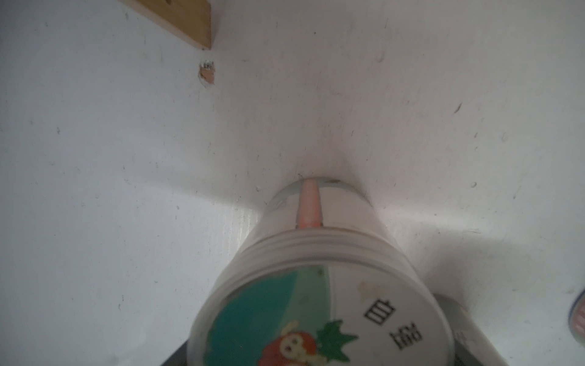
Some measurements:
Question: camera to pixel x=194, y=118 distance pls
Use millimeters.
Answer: Approximately 120 millimeters.

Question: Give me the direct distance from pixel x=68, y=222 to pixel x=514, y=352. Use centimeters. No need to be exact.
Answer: Approximately 36 centimeters.

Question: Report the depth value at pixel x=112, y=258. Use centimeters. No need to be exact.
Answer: Approximately 15 centimeters.

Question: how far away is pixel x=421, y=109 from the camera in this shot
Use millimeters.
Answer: Approximately 117 millimeters.

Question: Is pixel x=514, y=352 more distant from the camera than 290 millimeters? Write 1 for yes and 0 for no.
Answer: 0

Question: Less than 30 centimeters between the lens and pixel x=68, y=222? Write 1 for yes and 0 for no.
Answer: 1

